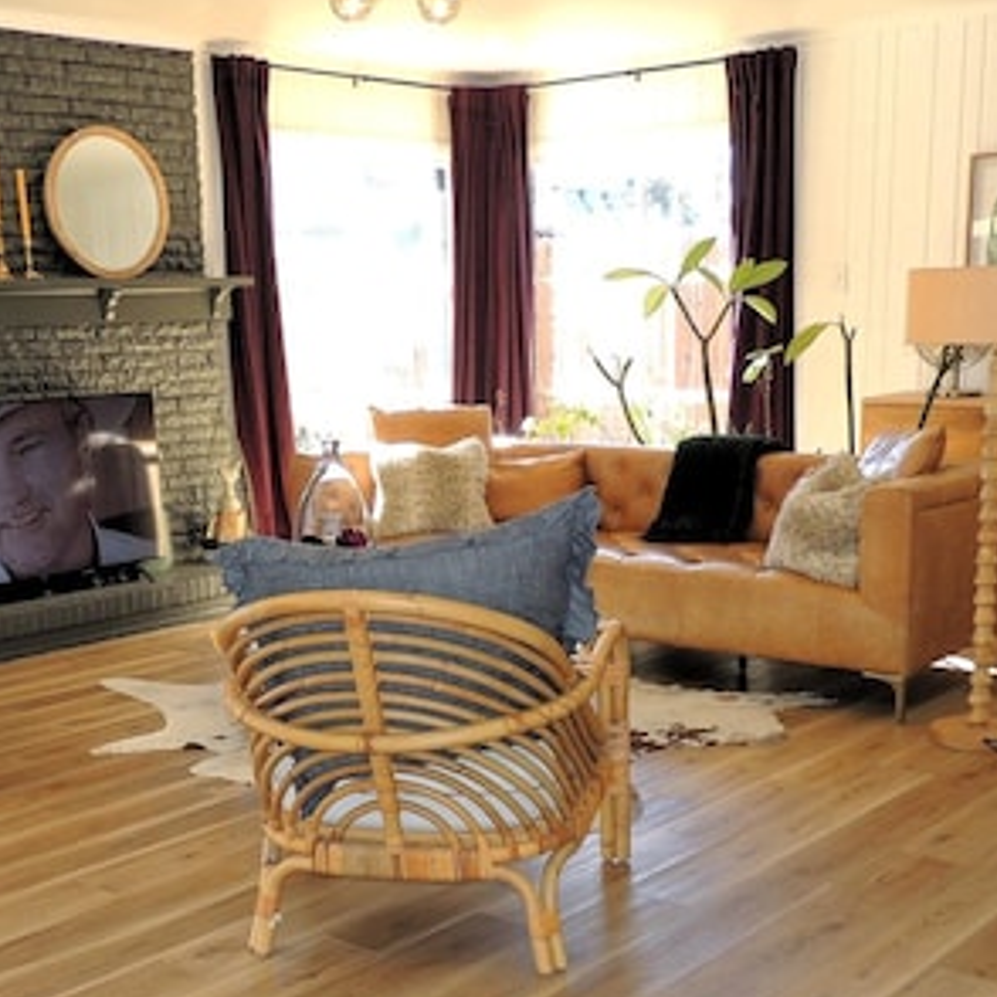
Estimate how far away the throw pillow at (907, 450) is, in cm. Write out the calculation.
Opposite edges: (858, 461), (944, 448)
Physical span ~ 30.0 cm
Span in pixels = sqrt((944 - 858)**2 + (461 - 448)**2) = 87 px
Focal length ~ 1520 px
Distance from the camera = focal length * physical span / span in pixels = 1520 * 30.0 / 87 = 524.1 cm
